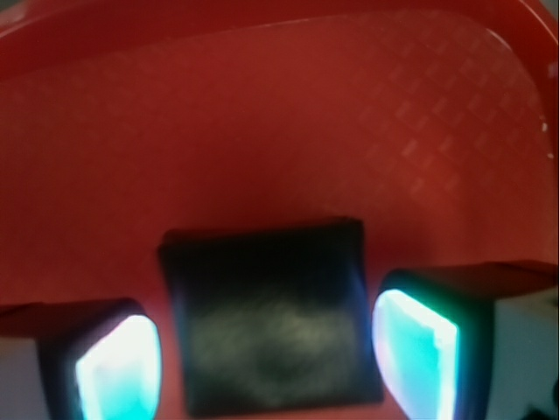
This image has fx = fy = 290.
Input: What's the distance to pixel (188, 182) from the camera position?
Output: Around 3.6 in
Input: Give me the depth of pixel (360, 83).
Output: Around 3.5 in
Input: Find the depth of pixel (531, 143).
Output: Around 3.5 in
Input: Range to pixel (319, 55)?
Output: Around 3.5 in
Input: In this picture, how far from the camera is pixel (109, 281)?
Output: Around 3.6 in
